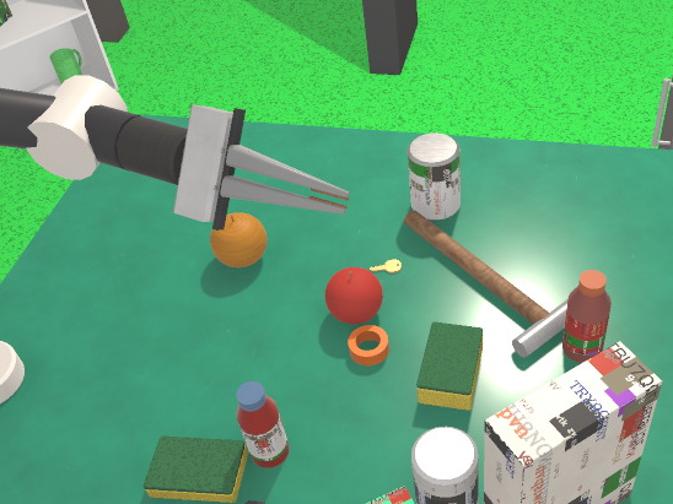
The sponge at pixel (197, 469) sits 37 inches from the camera.
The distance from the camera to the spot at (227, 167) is 30 inches.
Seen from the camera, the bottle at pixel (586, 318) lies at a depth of 37 inches.
